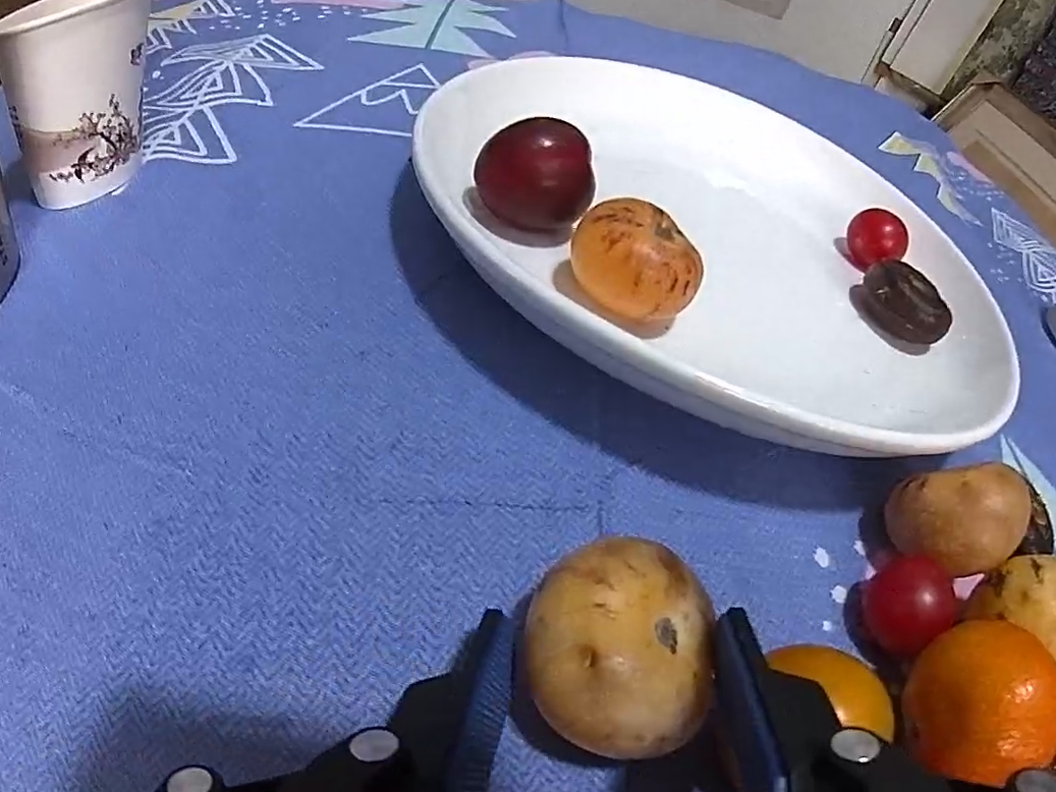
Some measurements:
Does the tan round fruit located at (x=618, y=623) span more than 20mm in width? Answer in JSON.
Answer:
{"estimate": true}
Which horizontal direction in the frame leads the tan round fruit located at (x=618, y=623) to the dark wrinkled fruit located at (x=901, y=297)? Answer in JSON.
Answer:
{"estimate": "right"}
in terms of distance from the camera, is the white plate located at (x=771, y=352) farther or closer than the tan round fruit located at (x=618, y=623)? Answer in JSON.
Answer:
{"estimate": "farther"}
